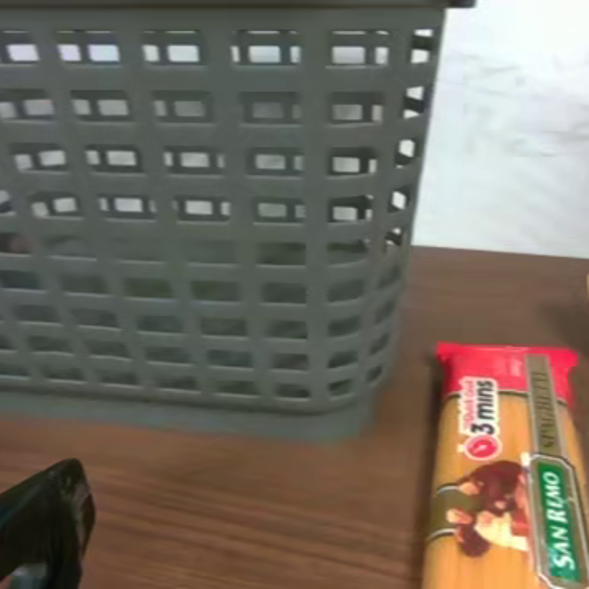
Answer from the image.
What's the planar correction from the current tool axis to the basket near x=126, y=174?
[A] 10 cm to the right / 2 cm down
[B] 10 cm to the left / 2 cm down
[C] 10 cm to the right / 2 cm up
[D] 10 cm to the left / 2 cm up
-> [D]
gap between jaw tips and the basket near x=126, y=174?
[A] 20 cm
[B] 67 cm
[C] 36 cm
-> [A]
